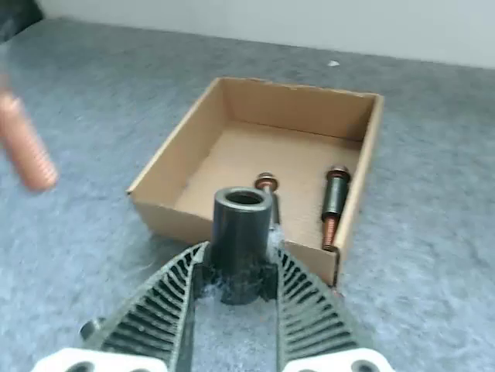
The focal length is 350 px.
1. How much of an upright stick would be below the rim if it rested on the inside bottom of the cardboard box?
5 centimetres
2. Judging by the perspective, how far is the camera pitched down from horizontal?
48°
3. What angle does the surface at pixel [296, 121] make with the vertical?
3°
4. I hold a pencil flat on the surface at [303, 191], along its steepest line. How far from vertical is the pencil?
89°
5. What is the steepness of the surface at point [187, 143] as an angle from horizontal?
89°
